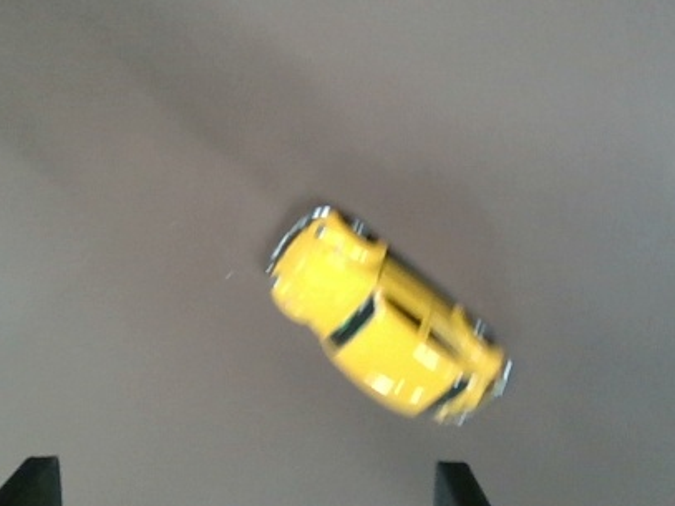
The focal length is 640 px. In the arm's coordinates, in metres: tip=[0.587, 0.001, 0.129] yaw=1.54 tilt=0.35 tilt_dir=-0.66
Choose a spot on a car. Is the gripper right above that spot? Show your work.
Car: at (390, 312)
Where the gripper would land: (320, 291)
Error right in the picture ≈ 0.028 m
Error up in the picture ≈ -0.005 m
Picture right, in the arm's axes = (cos(yaw), sin(yaw)) = (cos(1.54), sin(1.54)) = (0.031, 1.000)
Picture up, in the arm's axes = (-sin(yaw), cos(yaw)) = (-1.000, 0.031)
Move = error right * picture right + error up * picture up = 0.028 * (0.031, 1.000) + (-0.005) * (-1.000, 0.031) = (0.006, 0.028) m
New position = tip + move = (0.587, 0.001) + (0.006, 0.028) = (0.593, 0.029) m
Length of the move = sqrt(0.006^2 + 0.028^2) = 0.029 m
Lined up (within 0.02 m)? 0.029 >= 0.02, so no
